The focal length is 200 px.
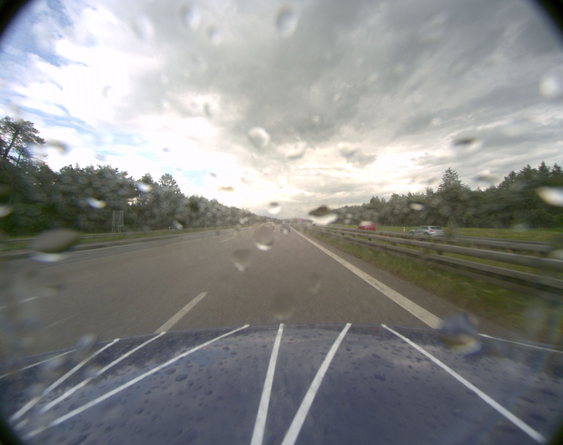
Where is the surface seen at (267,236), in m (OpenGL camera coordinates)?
(-1.84, -1.41, -23.70)

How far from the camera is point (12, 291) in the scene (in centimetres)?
529

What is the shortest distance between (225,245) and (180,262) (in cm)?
615

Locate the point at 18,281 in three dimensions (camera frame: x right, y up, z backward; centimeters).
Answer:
(-848, -181, -634)

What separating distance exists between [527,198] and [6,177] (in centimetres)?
9078

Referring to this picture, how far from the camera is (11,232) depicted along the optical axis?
27.1 metres

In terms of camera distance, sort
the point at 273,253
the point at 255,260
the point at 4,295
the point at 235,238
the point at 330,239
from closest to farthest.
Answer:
the point at 4,295, the point at 255,260, the point at 273,253, the point at 330,239, the point at 235,238

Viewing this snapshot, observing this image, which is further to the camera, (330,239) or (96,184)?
(96,184)

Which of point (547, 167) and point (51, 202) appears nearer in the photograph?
point (51, 202)

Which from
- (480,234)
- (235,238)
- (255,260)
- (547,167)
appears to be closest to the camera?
(255,260)

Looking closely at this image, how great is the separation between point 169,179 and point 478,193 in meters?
97.3

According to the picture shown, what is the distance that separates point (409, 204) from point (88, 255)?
89493 millimetres

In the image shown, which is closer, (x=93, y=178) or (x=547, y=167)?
(x=93, y=178)

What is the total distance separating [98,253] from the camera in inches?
498

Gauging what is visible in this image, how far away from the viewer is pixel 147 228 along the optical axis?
5402 centimetres

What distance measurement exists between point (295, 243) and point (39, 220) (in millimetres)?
33452

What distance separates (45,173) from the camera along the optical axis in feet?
120

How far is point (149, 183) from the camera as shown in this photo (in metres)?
52.2

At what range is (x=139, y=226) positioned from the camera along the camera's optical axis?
43.7 metres

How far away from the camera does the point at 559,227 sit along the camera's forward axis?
34.4 m

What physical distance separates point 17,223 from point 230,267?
111 ft

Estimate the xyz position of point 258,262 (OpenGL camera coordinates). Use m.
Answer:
(-1.04, -1.60, -8.41)

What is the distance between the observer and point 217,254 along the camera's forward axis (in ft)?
35.2
